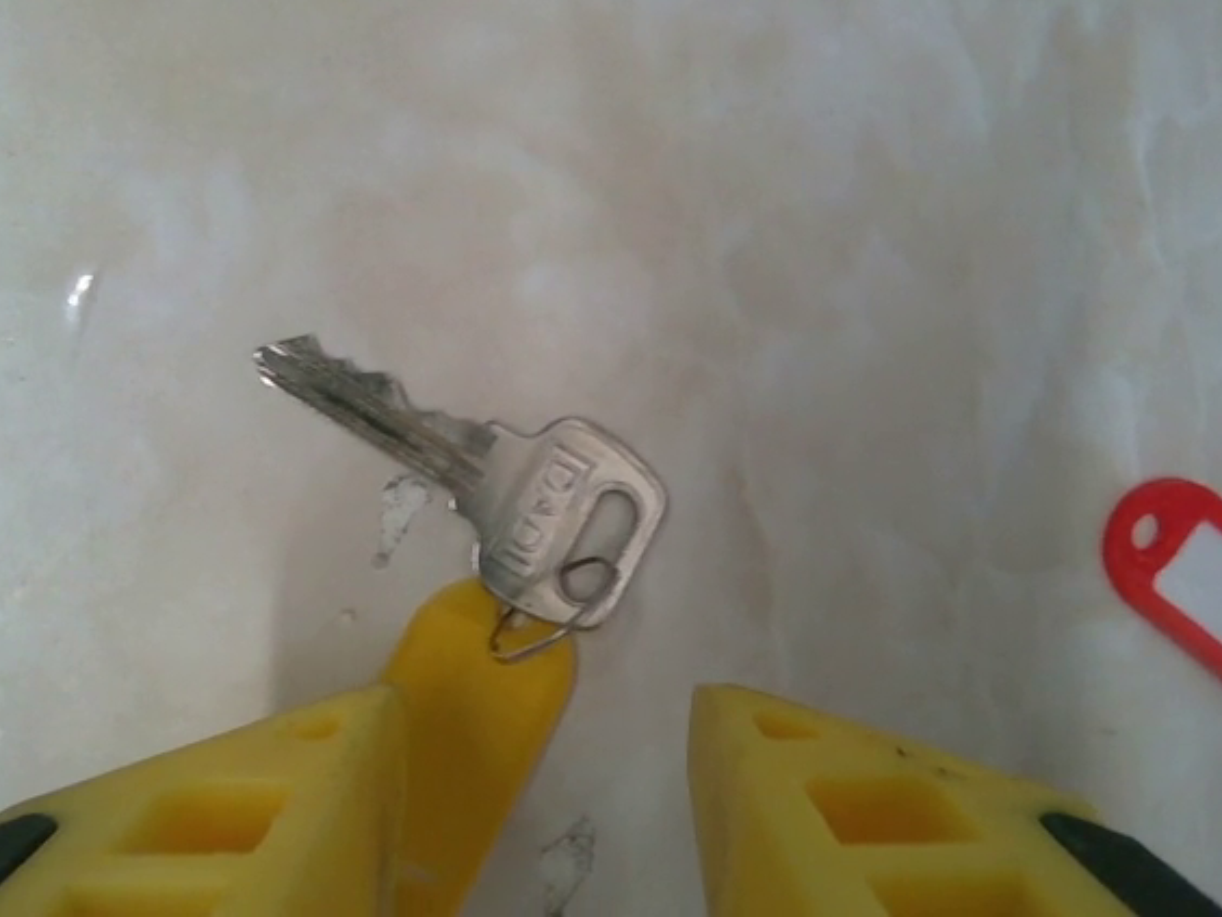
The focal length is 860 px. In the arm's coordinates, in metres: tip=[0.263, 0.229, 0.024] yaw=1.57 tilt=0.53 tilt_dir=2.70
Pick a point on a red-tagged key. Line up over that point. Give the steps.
Red-tagged key: at (1175, 532)
Going straight down, the gripper lands at: (527, 695)
Error right in the picture ≈ 0.101 m
Error up in the picture ≈ 0.017 m
Picture right, in the arm's axes = (cos(yaw), sin(yaw)) = (cos(1.57), sin(1.57)) = (0.001, 1.000)
Picture up, in the arm's axes = (-sin(yaw), cos(yaw)) = (-1.000, 0.001)
Move = error right * picture right + error up * picture up = 0.101 * (0.001, 1.000) + 0.017 * (-1.000, 0.001) = (-0.017, 0.101) m
Target = tip + move = (0.263, 0.229) + (-0.017, 0.101) = (0.246, 0.330) m
Length of the move = sqrt((-0.017)^2 + 0.101^2) = 0.102 m
Lined up already (within 0.02 m)? 0.102 >= 0.02, so no
